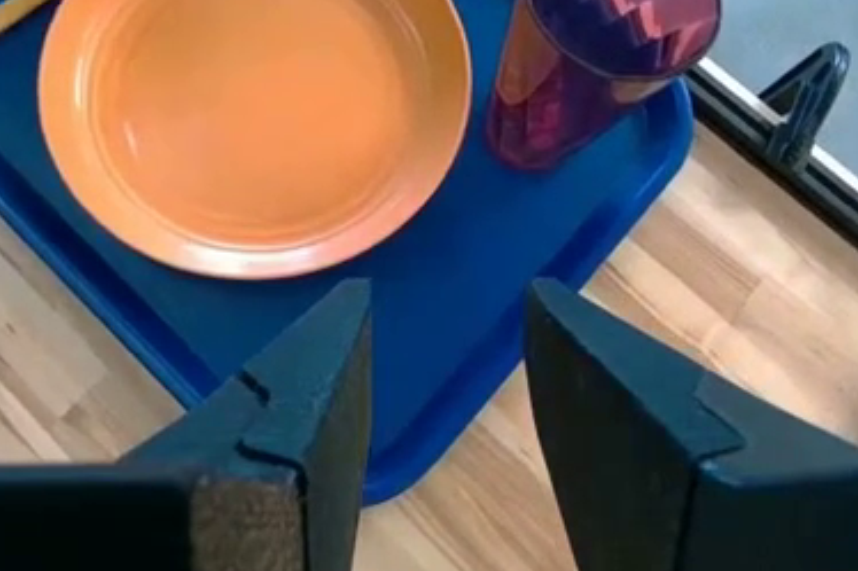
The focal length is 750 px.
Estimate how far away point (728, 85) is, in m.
0.480
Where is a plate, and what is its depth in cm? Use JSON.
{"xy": [258, 83], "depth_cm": 46.2}
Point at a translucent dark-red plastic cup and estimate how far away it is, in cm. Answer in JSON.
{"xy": [613, 19], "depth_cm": 32.8}
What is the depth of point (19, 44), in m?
0.467
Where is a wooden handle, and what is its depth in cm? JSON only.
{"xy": [1, 17], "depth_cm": 46.6}
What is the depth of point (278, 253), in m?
0.407
